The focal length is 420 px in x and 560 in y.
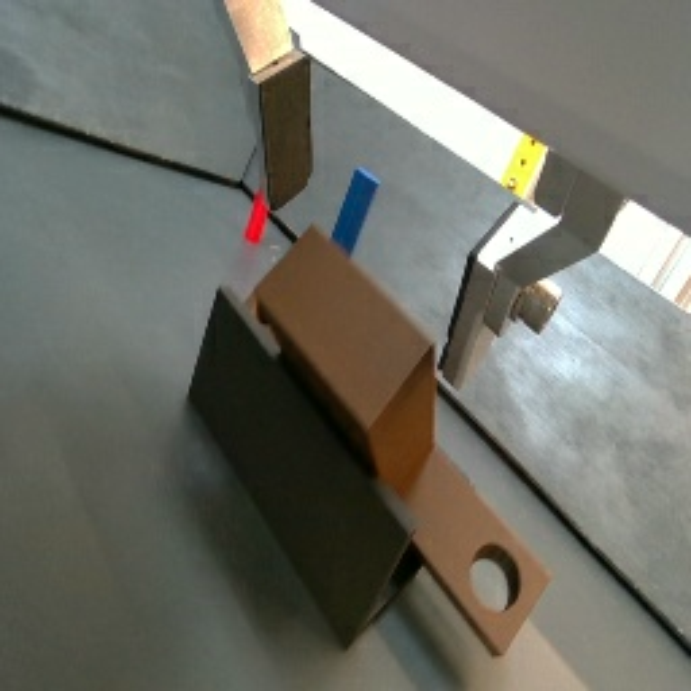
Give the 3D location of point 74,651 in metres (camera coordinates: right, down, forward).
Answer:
(-0.074, 0.064, 0.117)

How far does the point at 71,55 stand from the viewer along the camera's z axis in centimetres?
37.1

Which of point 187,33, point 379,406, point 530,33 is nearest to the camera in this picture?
point 530,33

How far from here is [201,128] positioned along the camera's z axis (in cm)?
47.8

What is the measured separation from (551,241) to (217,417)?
0.156m

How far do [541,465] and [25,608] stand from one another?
1.097 ft

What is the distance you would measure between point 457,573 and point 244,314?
0.401ft

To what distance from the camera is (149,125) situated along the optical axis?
0.428 meters

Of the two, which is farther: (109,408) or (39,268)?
(39,268)

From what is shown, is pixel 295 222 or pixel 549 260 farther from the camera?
pixel 295 222

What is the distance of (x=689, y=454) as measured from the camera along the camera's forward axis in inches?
12.85

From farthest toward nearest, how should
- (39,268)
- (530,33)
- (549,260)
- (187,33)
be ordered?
(187,33) > (39,268) > (549,260) > (530,33)

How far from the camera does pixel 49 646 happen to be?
115mm

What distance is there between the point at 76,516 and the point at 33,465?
0.075ft

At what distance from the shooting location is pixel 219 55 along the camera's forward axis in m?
0.504

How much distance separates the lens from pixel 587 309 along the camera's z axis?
15.38 inches

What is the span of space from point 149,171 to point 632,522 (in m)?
0.477

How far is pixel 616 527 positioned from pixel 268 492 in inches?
10.89

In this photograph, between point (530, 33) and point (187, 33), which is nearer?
point (530, 33)

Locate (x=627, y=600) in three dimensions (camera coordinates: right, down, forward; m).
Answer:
(0.201, 0.131, 0.290)

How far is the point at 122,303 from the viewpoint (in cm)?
24.2

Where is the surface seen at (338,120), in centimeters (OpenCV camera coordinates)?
(0.2, -22.6, 55.4)

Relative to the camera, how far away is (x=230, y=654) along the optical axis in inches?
5.40
